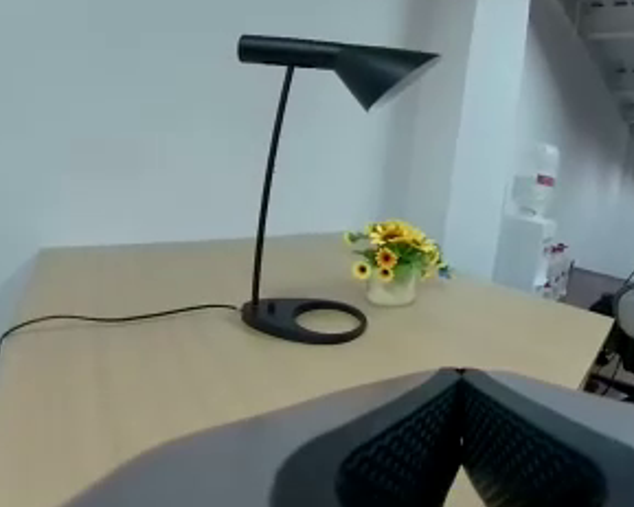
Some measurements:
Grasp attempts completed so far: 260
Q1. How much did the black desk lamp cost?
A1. The photo doesn't show what the lamp cost, so I can't tell.

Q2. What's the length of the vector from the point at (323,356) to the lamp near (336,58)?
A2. 43.2 centimeters

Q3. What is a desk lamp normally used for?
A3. It is used to light up a desk or work area.

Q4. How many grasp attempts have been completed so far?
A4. 260 grasp attempts

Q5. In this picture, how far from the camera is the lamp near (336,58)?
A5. 44.7 centimeters

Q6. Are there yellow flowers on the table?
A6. Yes, there are.

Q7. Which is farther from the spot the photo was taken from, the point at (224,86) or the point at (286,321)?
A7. The point at (224,86)

